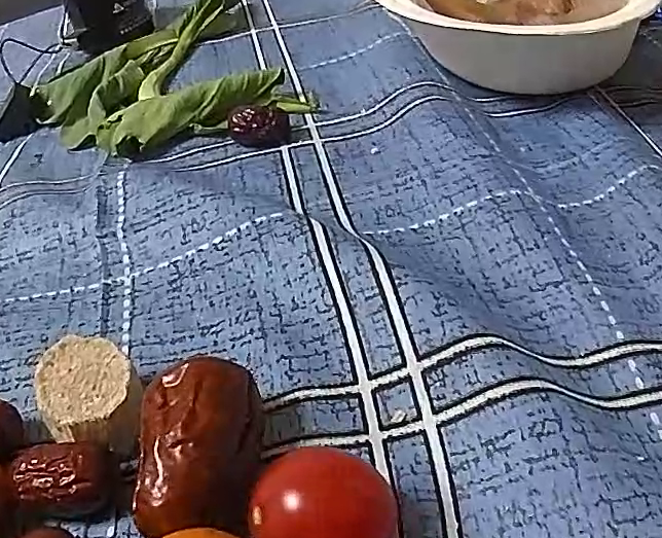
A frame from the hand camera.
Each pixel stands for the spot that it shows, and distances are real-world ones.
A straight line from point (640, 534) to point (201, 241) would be 0.16 m long.
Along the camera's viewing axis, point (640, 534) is 0.12 m out.
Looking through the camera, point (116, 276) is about 0.22 m away.
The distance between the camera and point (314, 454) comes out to 0.13 m.
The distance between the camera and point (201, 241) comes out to 0.22 m.
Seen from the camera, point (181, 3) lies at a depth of 0.46 m.
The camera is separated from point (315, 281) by 0.19 m.
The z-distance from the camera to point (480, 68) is 0.27 m.
